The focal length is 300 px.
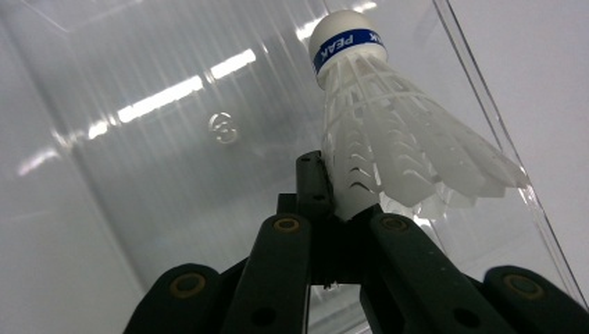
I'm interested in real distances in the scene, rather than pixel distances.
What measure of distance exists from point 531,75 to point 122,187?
0.750 feet

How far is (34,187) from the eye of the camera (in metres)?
0.15

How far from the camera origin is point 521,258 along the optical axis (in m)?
0.17

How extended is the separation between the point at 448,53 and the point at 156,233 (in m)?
0.18

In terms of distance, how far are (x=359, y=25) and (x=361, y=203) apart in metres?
0.07

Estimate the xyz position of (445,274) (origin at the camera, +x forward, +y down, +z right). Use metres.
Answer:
(0.058, 0.021, 0.030)

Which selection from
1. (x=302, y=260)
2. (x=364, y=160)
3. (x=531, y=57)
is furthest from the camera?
(x=531, y=57)

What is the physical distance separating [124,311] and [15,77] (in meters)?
0.13

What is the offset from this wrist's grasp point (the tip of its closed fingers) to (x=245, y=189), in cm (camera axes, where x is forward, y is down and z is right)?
(4.4, 0.6, -3.6)

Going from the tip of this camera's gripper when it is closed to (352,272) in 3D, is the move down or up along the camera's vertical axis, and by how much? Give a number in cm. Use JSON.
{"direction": "down", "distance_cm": 2.2}

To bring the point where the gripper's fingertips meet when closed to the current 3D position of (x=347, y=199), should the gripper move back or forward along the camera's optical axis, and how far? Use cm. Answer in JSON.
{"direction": "back", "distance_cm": 2.7}

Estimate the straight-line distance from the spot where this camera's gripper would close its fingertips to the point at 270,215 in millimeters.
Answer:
54

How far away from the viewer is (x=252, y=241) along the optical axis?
0.516ft

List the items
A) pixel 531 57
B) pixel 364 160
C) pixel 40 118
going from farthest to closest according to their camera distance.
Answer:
pixel 531 57 > pixel 40 118 > pixel 364 160

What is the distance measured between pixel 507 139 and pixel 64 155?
0.770 ft

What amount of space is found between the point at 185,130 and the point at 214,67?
0.116 feet

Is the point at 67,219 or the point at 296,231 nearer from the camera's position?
the point at 296,231

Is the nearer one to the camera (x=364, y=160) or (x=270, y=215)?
(x=364, y=160)

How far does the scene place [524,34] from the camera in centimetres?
16.6

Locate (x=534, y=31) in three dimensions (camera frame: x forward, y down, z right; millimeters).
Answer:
(166, -75, 135)

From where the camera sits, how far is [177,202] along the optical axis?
154 millimetres

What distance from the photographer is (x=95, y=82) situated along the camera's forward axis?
0.487ft

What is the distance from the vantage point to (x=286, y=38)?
15.6cm

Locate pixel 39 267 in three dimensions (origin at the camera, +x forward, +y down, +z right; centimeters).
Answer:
(14.9, 5.1, -12.7)

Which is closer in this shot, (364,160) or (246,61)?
(364,160)

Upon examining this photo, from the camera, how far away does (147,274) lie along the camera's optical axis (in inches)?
6.04

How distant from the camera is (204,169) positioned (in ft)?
0.51
